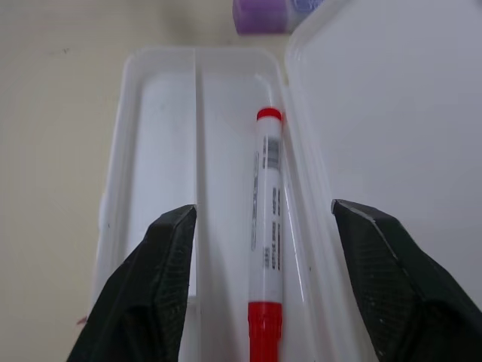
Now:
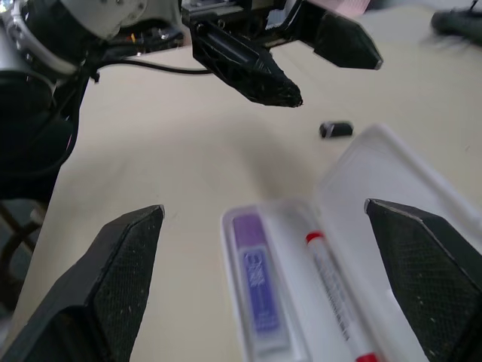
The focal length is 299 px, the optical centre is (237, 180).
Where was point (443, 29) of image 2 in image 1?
out of view
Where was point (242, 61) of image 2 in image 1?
out of view
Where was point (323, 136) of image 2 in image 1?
out of view
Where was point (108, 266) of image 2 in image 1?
on the gripper
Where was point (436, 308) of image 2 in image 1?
on the gripper
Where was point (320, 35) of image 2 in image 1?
out of view
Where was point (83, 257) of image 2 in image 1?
on the gripper
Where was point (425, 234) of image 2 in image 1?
on the gripper
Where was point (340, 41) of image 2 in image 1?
out of view
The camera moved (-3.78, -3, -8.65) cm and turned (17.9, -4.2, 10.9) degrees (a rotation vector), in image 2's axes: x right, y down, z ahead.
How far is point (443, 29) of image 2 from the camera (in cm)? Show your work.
Match in image 1: out of view, so can't triangulate
Estimated depth ≈ 57.1 cm
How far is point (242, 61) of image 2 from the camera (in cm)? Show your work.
Match in image 1: out of view, so can't triangulate
Estimated depth ≈ 15.2 cm
